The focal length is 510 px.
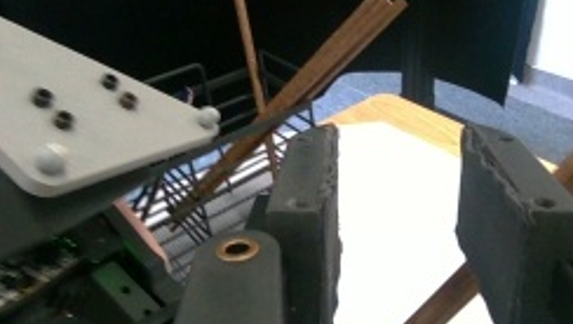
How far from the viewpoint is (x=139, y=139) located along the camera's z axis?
0.448 ft

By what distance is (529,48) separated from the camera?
6.024 ft

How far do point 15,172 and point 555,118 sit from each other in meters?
1.886

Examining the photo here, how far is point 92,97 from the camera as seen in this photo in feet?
0.448

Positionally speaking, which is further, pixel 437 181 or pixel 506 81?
pixel 506 81

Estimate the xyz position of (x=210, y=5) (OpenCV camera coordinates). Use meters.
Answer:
(-0.176, -0.369, 1.219)

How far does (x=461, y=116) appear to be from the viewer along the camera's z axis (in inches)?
70.50

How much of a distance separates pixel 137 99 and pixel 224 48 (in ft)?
3.900

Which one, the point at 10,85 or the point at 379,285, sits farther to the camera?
the point at 379,285

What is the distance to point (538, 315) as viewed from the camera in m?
0.074

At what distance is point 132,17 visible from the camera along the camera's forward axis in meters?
1.126

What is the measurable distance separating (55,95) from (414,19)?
1497 millimetres

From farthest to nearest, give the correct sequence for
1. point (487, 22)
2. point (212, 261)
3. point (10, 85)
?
point (487, 22) → point (10, 85) → point (212, 261)

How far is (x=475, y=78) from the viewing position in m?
1.481

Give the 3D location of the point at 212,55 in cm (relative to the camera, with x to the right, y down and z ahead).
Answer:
(-17.9, -26.6, 128.7)

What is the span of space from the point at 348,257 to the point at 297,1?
3.531 feet

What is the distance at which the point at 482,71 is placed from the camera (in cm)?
144.9

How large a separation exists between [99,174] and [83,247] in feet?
0.171

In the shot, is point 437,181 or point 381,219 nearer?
point 381,219

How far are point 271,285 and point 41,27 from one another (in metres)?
1.115

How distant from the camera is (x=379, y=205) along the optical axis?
0.455m

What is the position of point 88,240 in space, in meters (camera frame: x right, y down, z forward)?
(-0.060, 0.024, 0.167)

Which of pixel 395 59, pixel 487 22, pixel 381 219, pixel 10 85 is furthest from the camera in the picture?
pixel 395 59
